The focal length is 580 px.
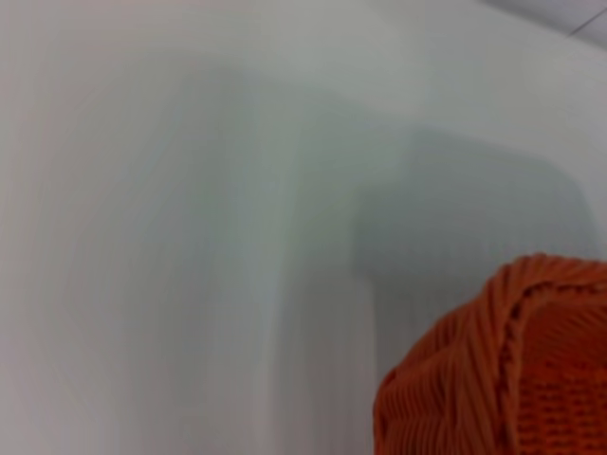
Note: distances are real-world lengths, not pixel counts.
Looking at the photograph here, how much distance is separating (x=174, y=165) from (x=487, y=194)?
21.1 centimetres

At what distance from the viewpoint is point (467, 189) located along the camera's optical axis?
385 millimetres

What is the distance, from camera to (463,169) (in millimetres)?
388

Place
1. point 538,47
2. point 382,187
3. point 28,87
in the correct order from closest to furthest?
point 28,87, point 382,187, point 538,47

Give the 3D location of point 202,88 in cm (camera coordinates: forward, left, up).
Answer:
(32.5, 5.3, 7.9)

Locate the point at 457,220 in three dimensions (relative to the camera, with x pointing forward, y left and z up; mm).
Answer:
(375, -104, 6)

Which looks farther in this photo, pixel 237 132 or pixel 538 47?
pixel 538 47

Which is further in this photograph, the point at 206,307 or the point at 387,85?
the point at 387,85

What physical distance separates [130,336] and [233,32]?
18.4 cm

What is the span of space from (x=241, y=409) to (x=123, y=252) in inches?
3.83

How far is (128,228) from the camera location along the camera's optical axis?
11.42 inches

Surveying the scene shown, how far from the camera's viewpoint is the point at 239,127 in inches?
12.92

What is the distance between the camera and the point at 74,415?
25.9 cm

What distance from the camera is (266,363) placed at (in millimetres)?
299

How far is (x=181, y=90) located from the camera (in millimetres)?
319

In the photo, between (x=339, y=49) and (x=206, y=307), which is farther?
(x=339, y=49)

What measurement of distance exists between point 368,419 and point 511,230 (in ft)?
0.548

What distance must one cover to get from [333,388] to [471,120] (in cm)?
21.0

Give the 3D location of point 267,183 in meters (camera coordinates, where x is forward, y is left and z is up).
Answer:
(0.327, 0.016, 0.026)

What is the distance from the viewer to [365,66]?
375 mm

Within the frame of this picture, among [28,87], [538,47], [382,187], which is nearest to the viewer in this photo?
[28,87]

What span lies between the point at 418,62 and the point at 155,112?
0.187 m

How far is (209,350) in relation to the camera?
0.947 feet
